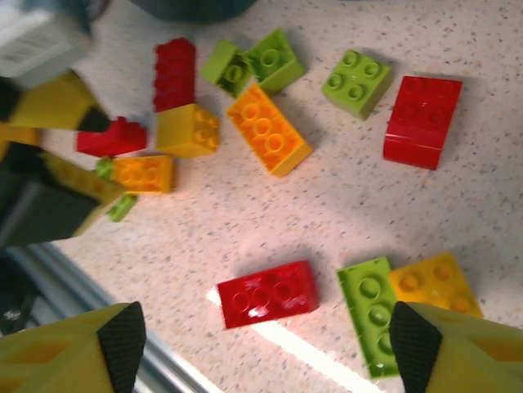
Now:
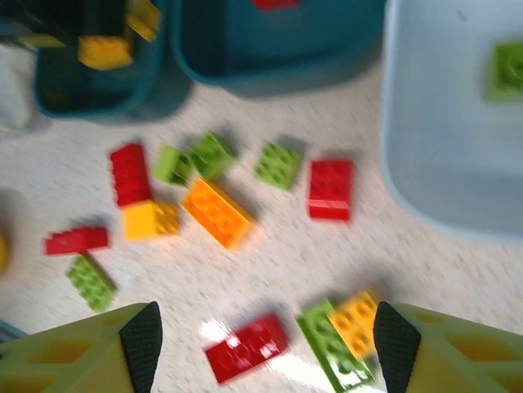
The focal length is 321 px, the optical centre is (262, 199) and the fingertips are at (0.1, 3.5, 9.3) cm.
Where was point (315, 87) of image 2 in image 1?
out of view
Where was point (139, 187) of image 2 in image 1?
[182, 89]
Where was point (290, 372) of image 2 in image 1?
[314, 337]
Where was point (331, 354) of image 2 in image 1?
[372, 325]
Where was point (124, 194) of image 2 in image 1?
[164, 96]
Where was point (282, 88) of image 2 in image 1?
out of view
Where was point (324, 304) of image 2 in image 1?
[378, 263]
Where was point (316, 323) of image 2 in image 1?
[361, 285]
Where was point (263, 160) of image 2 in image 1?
[339, 70]
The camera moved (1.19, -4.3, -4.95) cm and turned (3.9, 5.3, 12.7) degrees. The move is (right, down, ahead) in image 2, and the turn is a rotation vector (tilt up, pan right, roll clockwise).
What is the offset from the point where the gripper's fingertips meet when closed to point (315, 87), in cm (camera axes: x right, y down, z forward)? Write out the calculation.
Match in image 1: out of view, so can't triangulate
Depth by eye ≈ 25.6 cm
Right of the camera = (x − centre x) × depth / focal length = (315 − 262) × 25.6 / 321 = 4.2 cm
Down from the camera = (y − centre y) × depth / focal length = (87 − 199) × 25.6 / 321 = -8.9 cm
Offset = (right, down, depth) − fingertips = (4.2, -8.9, 25.6) − (0.1, 3.5, 9.3) = (4.1, -12.4, 16.3) cm
Is that point where the fingertips would close? no
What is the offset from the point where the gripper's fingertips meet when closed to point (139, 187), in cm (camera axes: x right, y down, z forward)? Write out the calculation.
Match in image 1: (182, 89)
Lens distortion: small
Corrected for the turn = (182, 89) rotated by (-3.9, -5.3, -12.7) degrees = (131, 133)
Disparity in y = 133 − 187 = -54 px
Pixels from centre = 133 − 199 = -66 px
Depth = (focal length × move down − pixels from centre × move ahead) / disparity = (321 × (-4.3) − (-66) × (-4.95)) / (-54) = (-1380.3 − 326.7) / (-54) = -1707 / (-54) = 31.6 cm
Right of the camera ≈ -12.3 cm
Down from the camera ≈ -1.3 cm
Offset = (right, down, depth) − fingertips = (-12.3, -1.3, 31.6) − (0.1, 3.5, 9.3) = (-12.4, -4.8, 22.3) cm
Is that point where the fingertips would close? no
